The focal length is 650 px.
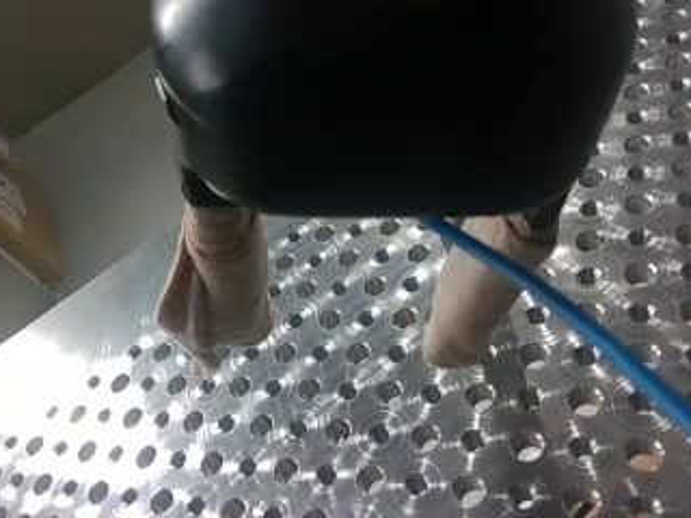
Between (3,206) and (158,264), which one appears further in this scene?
(3,206)

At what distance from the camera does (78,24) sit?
82.85 inches

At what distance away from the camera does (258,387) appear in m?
0.23

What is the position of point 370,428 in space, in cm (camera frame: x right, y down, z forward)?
(0.8, 5.2, 19.9)

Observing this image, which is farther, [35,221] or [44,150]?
[44,150]

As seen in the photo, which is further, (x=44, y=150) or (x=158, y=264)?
(x=44, y=150)

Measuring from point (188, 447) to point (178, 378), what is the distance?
0.03 metres

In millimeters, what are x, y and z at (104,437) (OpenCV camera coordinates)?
(-89, 66, 238)

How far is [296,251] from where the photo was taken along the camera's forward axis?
0.26 metres

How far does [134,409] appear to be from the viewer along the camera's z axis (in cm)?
24.2

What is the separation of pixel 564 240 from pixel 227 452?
0.427ft

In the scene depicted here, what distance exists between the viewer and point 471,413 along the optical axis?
0.19m

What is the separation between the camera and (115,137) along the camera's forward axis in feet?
6.25

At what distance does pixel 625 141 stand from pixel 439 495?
0.14 metres

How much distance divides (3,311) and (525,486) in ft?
4.82

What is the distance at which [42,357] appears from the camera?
0.930 ft

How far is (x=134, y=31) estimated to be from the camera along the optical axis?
7.263ft
